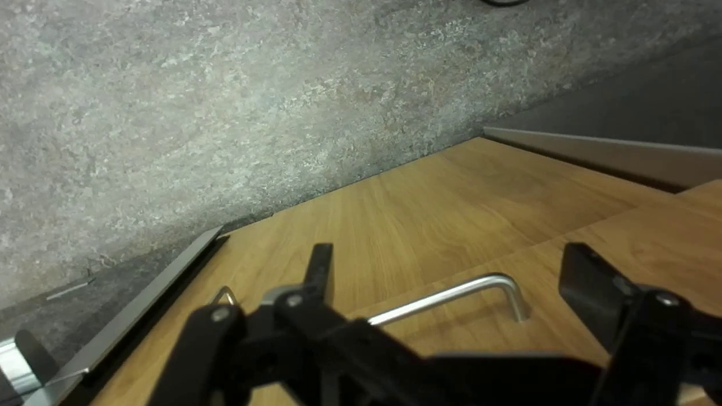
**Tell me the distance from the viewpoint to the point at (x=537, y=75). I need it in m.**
about 0.941 metres

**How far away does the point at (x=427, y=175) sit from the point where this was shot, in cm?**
about 72.6 centimetres

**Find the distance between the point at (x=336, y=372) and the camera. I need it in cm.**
about 9.3 centimetres

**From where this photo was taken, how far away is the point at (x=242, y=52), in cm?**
about 90.5 centimetres

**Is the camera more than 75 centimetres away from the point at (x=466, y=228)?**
no

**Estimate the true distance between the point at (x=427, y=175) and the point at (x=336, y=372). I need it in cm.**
about 65.0 centimetres

